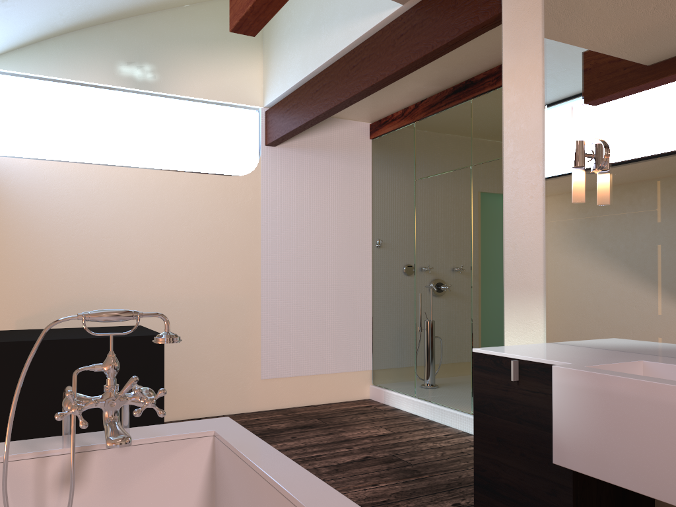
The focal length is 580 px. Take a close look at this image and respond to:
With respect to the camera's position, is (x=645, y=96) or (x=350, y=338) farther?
(x=350, y=338)

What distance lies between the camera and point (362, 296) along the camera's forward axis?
5270 mm

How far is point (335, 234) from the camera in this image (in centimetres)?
515

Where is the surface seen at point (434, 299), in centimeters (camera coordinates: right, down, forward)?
(74, 17, 451)

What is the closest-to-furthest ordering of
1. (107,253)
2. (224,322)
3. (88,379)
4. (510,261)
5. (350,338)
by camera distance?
(510,261) < (88,379) < (107,253) < (224,322) < (350,338)

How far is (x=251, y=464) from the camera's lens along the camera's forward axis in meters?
1.40

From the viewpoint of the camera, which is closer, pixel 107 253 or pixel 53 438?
pixel 53 438

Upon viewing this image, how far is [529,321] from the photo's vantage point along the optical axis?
227 centimetres

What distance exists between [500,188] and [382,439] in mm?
1867

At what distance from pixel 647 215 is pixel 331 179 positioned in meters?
3.54

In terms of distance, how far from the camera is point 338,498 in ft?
3.82

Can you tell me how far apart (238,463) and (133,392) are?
32 centimetres

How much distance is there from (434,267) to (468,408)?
1.09 m

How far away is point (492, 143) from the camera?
3.97m

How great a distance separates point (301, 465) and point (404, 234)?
85.7 inches

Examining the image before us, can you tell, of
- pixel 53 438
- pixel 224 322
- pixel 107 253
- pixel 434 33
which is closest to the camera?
pixel 53 438

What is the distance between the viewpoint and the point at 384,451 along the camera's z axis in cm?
372

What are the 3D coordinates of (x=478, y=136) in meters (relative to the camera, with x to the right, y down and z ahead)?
(0.98, -0.98, 4.08)

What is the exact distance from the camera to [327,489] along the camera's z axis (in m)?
1.22

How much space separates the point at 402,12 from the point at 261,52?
204 centimetres

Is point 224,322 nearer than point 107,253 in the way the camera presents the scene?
No

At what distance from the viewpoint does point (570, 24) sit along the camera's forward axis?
212 cm

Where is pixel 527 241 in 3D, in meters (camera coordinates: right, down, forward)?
(0.74, -0.14, 2.28)
